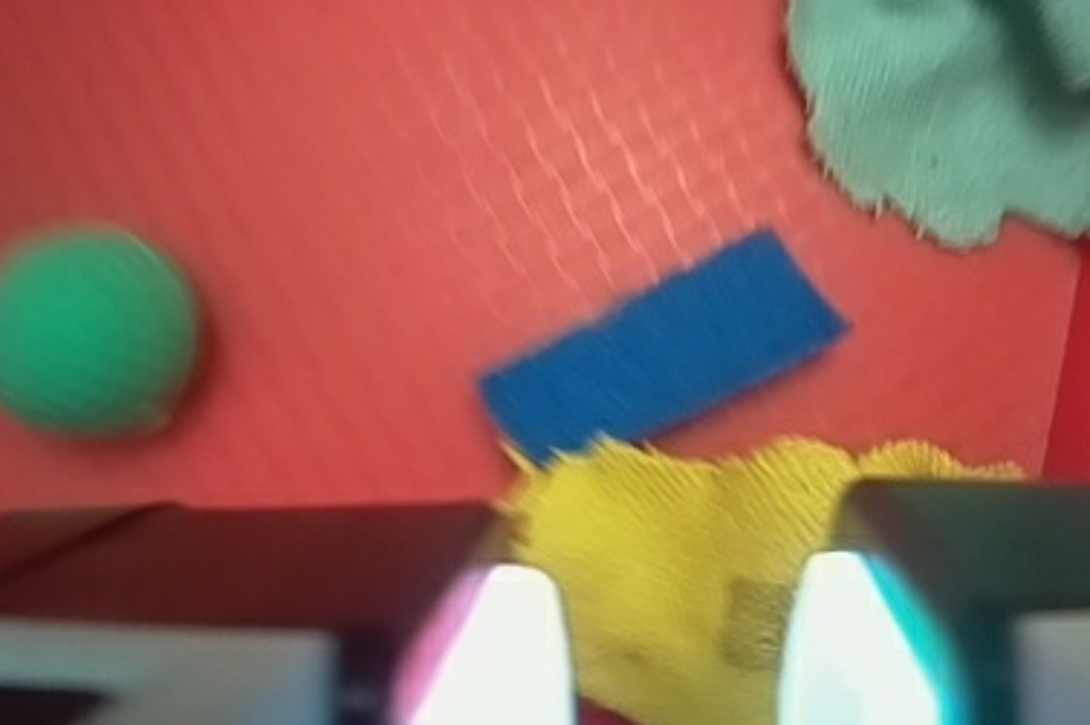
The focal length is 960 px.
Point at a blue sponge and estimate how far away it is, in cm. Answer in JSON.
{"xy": [738, 319], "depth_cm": 18.9}
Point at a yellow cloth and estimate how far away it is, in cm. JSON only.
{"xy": [675, 556], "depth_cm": 17.1}
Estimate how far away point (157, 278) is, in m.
0.184
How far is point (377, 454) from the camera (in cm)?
20.1
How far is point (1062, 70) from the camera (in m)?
0.210
